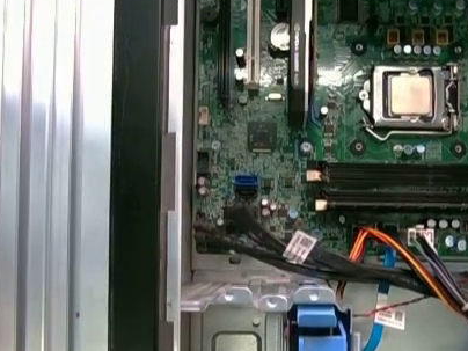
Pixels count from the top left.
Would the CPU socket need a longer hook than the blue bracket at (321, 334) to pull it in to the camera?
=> yes
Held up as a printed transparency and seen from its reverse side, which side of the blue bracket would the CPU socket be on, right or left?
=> left
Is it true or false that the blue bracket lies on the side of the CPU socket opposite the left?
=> false
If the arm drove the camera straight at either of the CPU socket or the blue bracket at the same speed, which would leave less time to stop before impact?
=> the blue bracket
